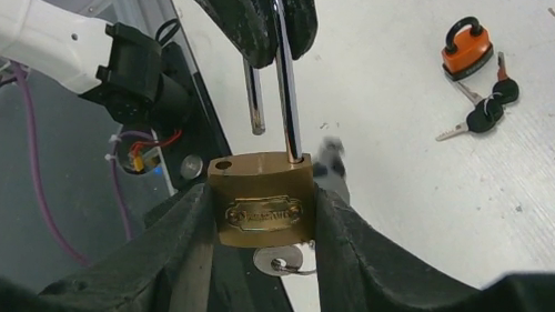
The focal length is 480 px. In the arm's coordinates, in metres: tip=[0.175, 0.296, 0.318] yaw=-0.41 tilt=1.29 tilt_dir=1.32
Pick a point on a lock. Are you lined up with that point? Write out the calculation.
Lock: at (262, 183)
Going straight down, the gripper lands at: (264, 197)
Offset right in the picture ~ 0.007 m
Offset up in the picture ~ 0.000 m
Picture right, in the arm's axes = (cos(yaw), sin(yaw)) = (cos(-0.41), sin(-0.41)) = (0.917, -0.399)
Picture up, in the arm's axes = (-sin(yaw), cos(yaw)) = (0.399, 0.917)
Move = offset right * picture right + offset up * picture up = 0.007 * (0.917, -0.399) + 0.000 * (0.399, 0.917) = (0.006, -0.003) m
Target = tip + move = (0.175, 0.296) + (0.006, -0.003) = (0.181, 0.293) m
Distance to move = sqrt(0.006**2 + (-0.003)**2) = 0.007 m
Lined up (within 0.02 m)? 0.007 < 0.02, so yes
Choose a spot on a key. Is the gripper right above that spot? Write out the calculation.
Key: at (504, 88)
Going straight down, the gripper lands at: (264, 197)
Offset right in the picture ~ 0.078 m
Offset up in the picture ~ 0.162 m
Picture right, in the arm's axes = (cos(yaw), sin(yaw)) = (cos(-0.41), sin(-0.41)) = (0.917, -0.399)
Picture up, in the arm's axes = (-sin(yaw), cos(yaw)) = (0.399, 0.917)
Move = offset right * picture right + offset up * picture up = 0.078 * (0.917, -0.399) + 0.162 * (0.399, 0.917) = (0.136, 0.117) m
Target = tip + move = (0.175, 0.296) + (0.136, 0.117) = (0.311, 0.413) m
Distance to move = sqrt(0.136**2 + 0.117**2) = 0.179 m
Lined up (within 0.02 m)? 0.179 >= 0.02, so no
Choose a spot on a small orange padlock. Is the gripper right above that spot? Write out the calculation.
Small orange padlock: at (465, 54)
Going straight down, the gripper lands at: (264, 197)
Offset right in the picture ~ 0.052 m
Offset up in the picture ~ 0.187 m
Picture right, in the arm's axes = (cos(yaw), sin(yaw)) = (cos(-0.41), sin(-0.41)) = (0.917, -0.399)
Picture up, in the arm's axes = (-sin(yaw), cos(yaw)) = (0.399, 0.917)
Move = offset right * picture right + offset up * picture up = 0.052 * (0.917, -0.399) + 0.187 * (0.399, 0.917) = (0.122, 0.151) m
Target = tip + move = (0.175, 0.296) + (0.122, 0.151) = (0.297, 0.447) m
Distance to move = sqrt(0.122**2 + 0.151**2) = 0.194 m
Lined up (within 0.02 m)? 0.194 >= 0.02, so no
